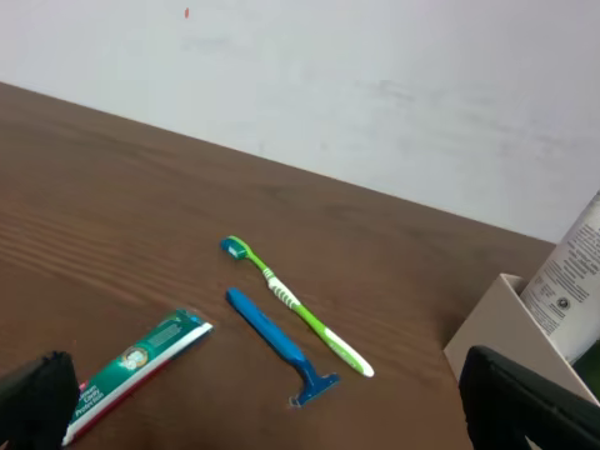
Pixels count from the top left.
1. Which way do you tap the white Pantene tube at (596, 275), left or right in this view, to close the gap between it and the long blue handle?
Left
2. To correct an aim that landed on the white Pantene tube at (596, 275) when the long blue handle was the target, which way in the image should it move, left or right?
Left
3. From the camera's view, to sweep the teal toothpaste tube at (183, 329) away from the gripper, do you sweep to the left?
Yes
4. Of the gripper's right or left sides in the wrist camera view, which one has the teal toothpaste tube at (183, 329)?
Left
